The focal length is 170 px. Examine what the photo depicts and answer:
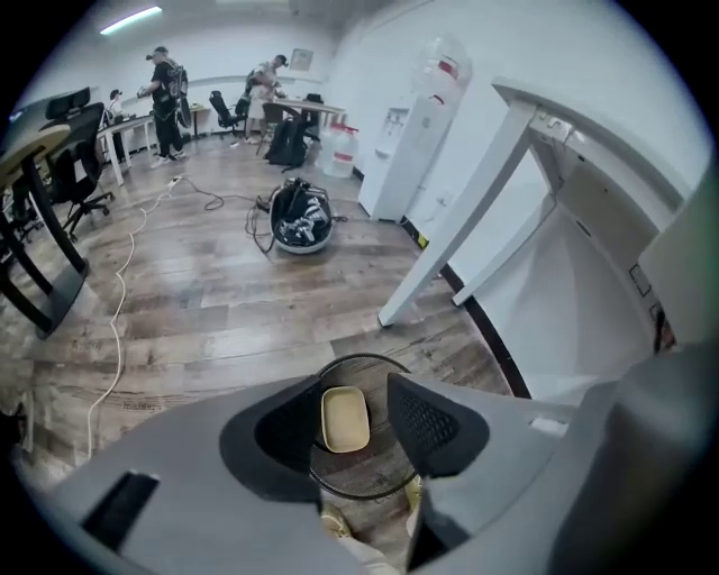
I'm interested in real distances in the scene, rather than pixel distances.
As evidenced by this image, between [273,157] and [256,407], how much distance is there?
7.198ft

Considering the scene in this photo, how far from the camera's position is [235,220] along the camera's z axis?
0.804 m

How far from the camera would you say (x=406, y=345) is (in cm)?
64.2

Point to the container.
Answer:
(345, 418)

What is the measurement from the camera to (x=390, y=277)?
852 mm

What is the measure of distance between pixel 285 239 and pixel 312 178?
111.7 cm

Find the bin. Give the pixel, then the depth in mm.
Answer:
(371, 363), 556 mm

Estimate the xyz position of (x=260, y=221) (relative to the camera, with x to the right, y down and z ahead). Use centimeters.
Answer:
(-55.7, -38.7, 84.9)

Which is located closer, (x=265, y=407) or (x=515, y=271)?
(x=265, y=407)

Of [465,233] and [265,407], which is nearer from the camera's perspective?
[265,407]

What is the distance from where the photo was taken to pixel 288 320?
0.571m

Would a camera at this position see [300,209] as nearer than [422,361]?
No

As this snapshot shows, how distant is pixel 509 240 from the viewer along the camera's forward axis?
1.881 ft

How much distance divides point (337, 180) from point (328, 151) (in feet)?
1.240

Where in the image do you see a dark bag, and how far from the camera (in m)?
(289, 144), 1.385 m

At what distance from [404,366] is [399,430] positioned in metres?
0.555

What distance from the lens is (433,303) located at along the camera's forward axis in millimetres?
827

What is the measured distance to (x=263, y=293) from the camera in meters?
0.605

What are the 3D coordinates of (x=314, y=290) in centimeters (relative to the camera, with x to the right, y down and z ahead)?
(-18.1, 0.2, 68.1)

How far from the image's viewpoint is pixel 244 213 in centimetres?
85.6
